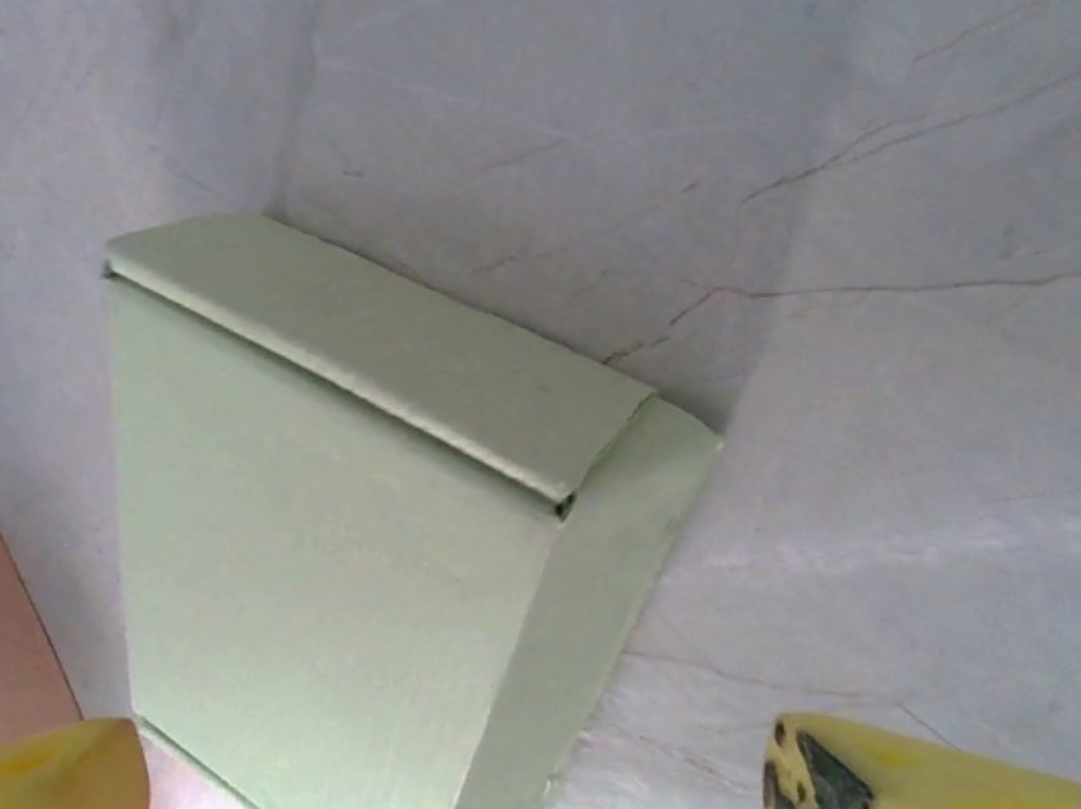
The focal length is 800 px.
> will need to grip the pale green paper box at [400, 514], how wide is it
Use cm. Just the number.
11.9
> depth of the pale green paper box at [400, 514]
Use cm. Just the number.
13.5
